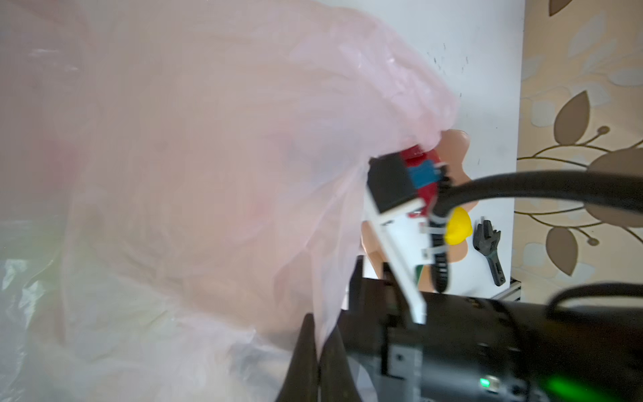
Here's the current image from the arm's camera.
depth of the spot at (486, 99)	49.7 cm
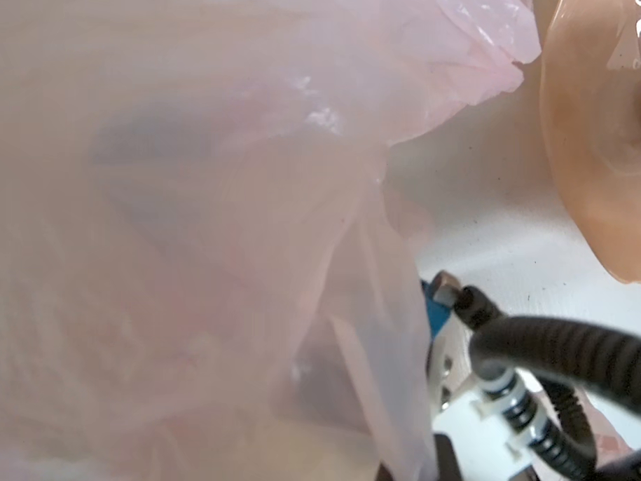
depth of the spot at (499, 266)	31.0 cm
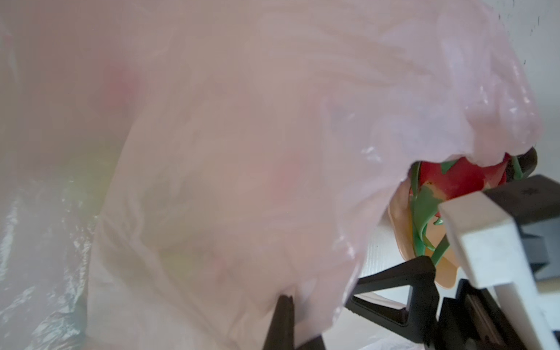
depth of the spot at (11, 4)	19.5 cm
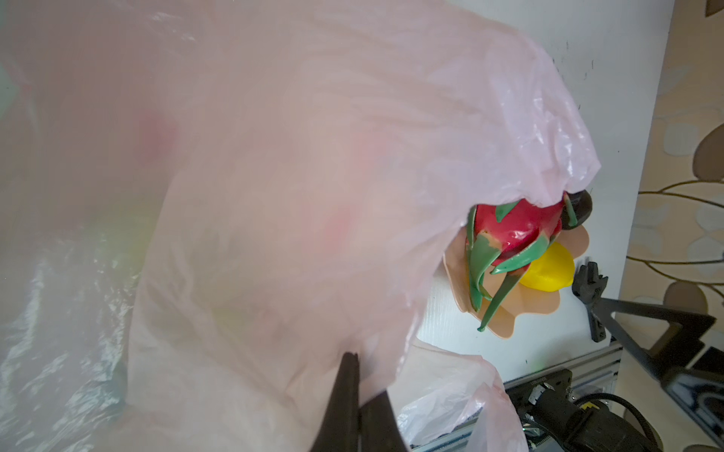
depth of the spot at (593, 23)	40.0 cm
